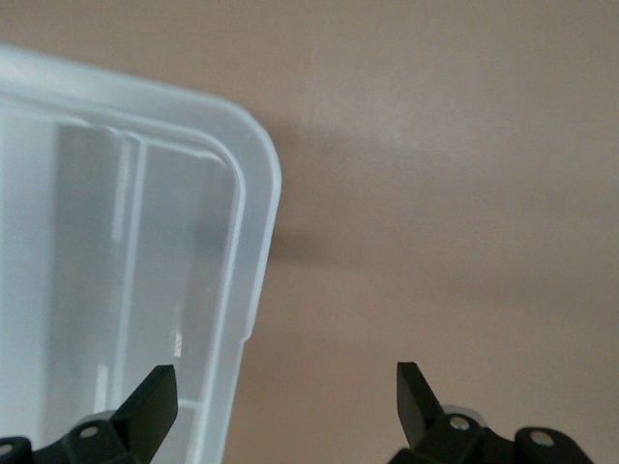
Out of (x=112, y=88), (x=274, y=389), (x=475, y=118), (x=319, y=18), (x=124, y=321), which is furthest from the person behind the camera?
(x=274, y=389)

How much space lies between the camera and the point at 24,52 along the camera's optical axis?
310mm

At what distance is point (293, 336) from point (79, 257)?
216 mm

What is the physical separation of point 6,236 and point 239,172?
10.07 inches

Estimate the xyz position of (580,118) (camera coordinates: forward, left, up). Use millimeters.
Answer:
(335, -243, 104)

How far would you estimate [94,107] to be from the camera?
0.185 m

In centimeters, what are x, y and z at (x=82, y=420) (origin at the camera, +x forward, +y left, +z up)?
(37.7, 23.3, -19.1)

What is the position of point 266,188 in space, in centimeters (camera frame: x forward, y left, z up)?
(23.5, 2.8, 2.8)

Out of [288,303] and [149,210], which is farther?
[288,303]

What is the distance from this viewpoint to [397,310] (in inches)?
14.94

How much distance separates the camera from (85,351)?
36.2 centimetres

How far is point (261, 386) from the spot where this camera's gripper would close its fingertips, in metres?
0.261

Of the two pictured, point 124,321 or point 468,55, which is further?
point 124,321

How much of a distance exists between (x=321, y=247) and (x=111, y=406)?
0.875ft

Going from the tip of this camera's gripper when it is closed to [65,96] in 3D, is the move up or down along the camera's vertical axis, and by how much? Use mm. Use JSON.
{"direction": "up", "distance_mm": 126}

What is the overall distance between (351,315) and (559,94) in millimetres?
279

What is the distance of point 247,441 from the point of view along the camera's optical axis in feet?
1.371

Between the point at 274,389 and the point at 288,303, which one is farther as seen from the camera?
the point at 274,389

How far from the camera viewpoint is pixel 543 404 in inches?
16.29

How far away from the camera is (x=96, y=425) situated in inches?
4.19

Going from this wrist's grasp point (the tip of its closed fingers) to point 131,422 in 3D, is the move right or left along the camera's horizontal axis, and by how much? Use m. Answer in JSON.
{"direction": "left", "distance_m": 0.046}

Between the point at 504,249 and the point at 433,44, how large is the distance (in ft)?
0.664

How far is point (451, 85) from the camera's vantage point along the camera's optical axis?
32.5 centimetres

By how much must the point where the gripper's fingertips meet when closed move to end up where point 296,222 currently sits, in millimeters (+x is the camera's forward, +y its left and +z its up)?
(190, 4, 70)

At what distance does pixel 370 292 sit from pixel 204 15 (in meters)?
0.288

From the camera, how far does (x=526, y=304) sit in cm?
38.1

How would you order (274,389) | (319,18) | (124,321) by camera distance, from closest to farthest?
(319,18), (124,321), (274,389)
